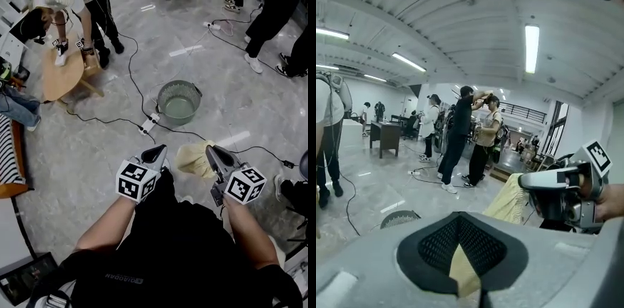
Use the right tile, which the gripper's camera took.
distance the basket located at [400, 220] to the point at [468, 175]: 5.3 feet
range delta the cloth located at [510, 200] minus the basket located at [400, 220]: -1.8 feet
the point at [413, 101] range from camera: 17.3 feet
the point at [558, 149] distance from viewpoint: 11.6 feet
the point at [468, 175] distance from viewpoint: 7.3 feet
